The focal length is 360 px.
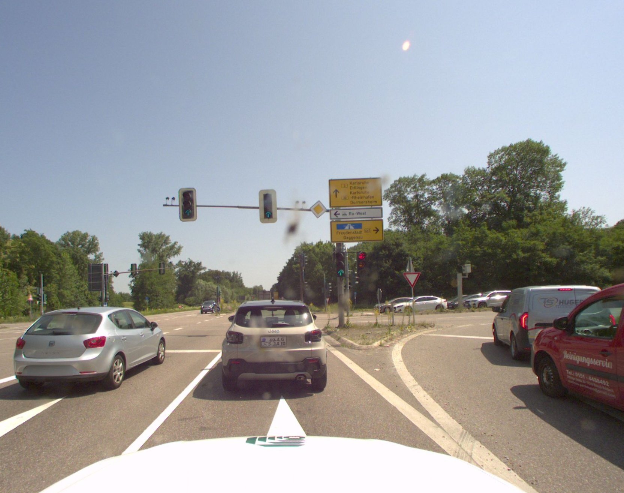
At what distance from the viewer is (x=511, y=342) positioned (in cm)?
954

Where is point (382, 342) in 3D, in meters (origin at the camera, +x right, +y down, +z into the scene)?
(2.22, 3.08, 11.77)

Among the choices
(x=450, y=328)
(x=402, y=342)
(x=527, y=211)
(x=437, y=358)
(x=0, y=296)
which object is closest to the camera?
(x=437, y=358)

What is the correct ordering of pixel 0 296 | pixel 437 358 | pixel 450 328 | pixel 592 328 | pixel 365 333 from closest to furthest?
pixel 592 328, pixel 437 358, pixel 365 333, pixel 450 328, pixel 0 296

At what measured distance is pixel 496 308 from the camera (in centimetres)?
1125

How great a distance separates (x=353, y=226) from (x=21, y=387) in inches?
552

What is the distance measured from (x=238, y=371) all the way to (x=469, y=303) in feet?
102

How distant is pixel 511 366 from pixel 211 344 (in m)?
8.78

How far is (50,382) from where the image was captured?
16.2ft

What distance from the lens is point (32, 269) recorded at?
6953 centimetres

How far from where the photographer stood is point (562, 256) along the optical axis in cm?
4980

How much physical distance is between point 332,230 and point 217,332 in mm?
7302

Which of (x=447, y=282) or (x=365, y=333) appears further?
(x=447, y=282)

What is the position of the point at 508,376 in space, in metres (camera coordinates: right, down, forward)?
(3.71, 2.50, 7.16)

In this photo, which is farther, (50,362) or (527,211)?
(527,211)

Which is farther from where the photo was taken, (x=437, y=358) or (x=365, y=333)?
(x=365, y=333)

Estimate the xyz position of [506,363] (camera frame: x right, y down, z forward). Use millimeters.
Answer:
(4383, 2683, 8593)

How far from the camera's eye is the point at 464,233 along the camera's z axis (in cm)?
5423

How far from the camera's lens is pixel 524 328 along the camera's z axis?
881 centimetres

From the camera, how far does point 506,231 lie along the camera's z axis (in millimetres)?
54005

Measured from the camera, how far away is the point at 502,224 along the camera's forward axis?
2512 inches

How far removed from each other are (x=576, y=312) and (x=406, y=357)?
452 centimetres

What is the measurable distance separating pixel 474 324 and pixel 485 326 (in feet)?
4.45
